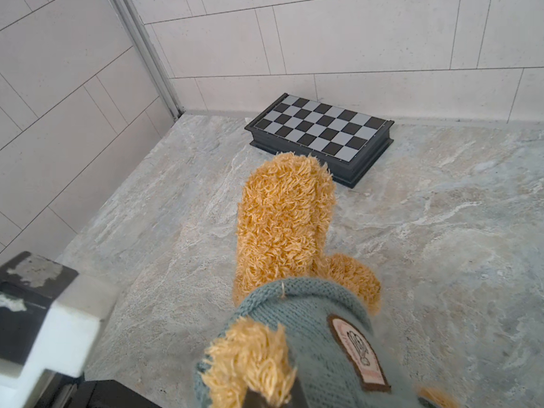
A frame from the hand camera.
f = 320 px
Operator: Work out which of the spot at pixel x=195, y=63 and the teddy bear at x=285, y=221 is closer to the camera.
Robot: Between the teddy bear at x=285, y=221 and the spot at pixel x=195, y=63, the nearer to the camera turns out to be the teddy bear at x=285, y=221.
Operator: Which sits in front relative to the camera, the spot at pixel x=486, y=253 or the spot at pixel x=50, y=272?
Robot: Of the spot at pixel x=486, y=253 and the spot at pixel x=50, y=272, the lower depth value goes to the spot at pixel x=50, y=272.
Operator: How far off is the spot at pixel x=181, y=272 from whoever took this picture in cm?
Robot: Seen from the camera, the spot at pixel x=181, y=272 lies at a depth of 49.5 cm.
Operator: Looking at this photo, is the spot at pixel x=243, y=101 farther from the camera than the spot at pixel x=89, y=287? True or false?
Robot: true
